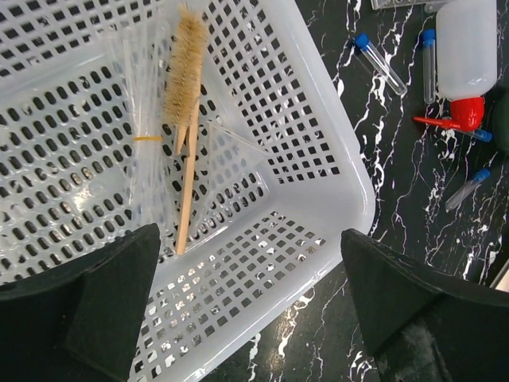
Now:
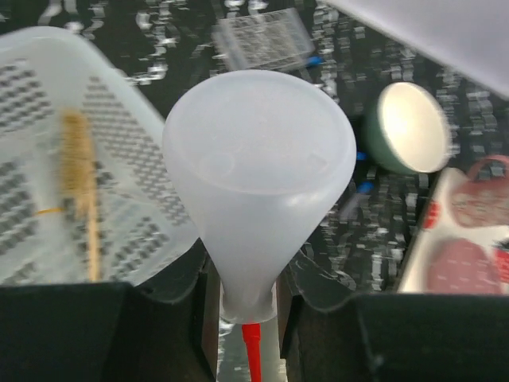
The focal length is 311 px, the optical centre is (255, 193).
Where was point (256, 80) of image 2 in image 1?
out of view
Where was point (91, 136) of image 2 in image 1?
[207, 51]
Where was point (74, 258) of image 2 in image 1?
[166, 196]
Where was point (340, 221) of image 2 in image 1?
[446, 209]
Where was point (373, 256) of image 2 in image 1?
[469, 255]
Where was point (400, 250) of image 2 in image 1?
[495, 253]
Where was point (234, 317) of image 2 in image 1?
moved
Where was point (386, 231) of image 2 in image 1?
[488, 229]
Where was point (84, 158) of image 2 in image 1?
[194, 78]
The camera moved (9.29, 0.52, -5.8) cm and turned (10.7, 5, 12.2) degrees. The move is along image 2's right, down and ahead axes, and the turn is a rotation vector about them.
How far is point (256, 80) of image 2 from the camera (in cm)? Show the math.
Same point in image 1: out of view, so can't triangulate
Depth ≈ 8.8 cm
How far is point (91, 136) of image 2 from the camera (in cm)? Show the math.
Same point in image 1: (207, 51)
Lens distortion: small
Without the rotation = (207, 51) rotated by (-10.7, -5, -12.2) degrees = (161, 129)
Parallax in x = 161 − 91 = 70 px
Pixels from centre = 161 − 255 = -94 px
Depth = (focal length × move right − pixels from centre × move ahead) ÷ parallax = (311 × 9.29 − (-94) × (-5.8)) ÷ 70 = (2889.19 − 545.2) ÷ 70 = 2343.99 ÷ 70 = 33.5 cm
